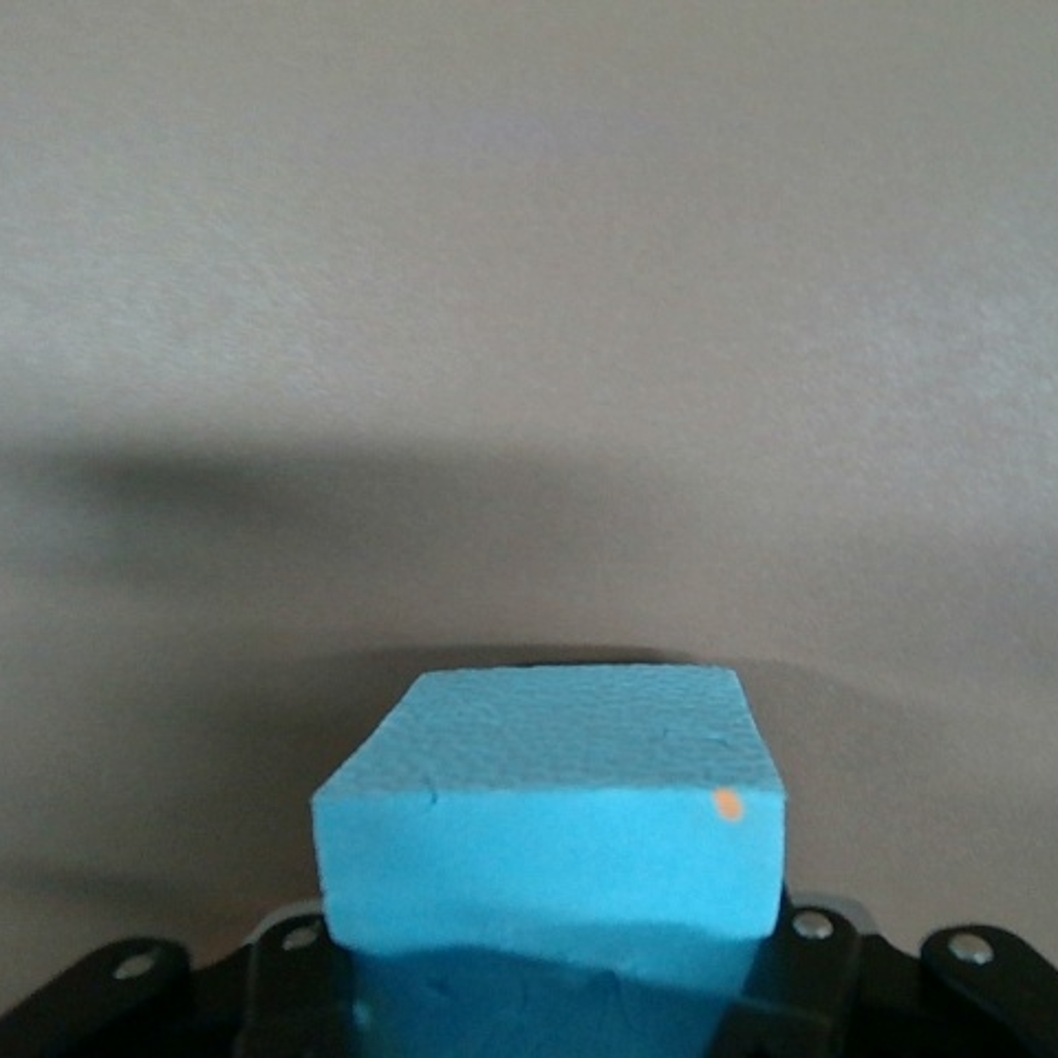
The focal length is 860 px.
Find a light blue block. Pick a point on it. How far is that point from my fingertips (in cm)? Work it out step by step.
Where the fingertips would meet: pixel (579, 843), depth ≈ 16.4 cm
Light blue block: pixel (558, 814), depth ≈ 10.1 cm
Ahead = object depth − fingertip depth = 10.1 − 16.4 = -6.3 cm
Right of the fingertips ≈ 0.2 cm
Down from the fingertips ≈ -2.6 cm
Distance = √(ahead² + right² + down²) = √((-6.3)² + 0.2² + (-2.6)²) = 6.8 cm
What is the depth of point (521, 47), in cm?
17.4
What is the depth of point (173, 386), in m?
0.18
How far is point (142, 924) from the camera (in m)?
0.20
